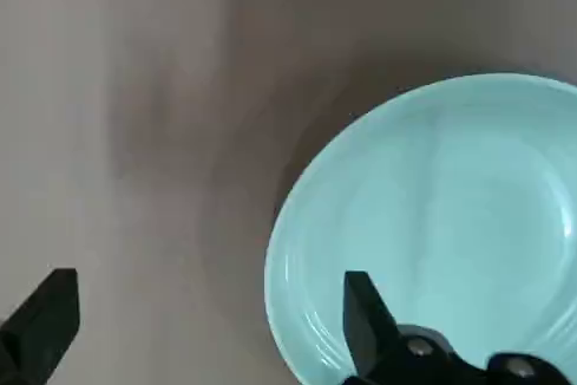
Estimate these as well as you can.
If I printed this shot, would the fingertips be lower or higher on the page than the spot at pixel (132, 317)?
Higher
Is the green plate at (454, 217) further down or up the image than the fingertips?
Up
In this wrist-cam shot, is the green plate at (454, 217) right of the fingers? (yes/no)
Yes
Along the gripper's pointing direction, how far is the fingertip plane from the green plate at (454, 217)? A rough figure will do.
8cm
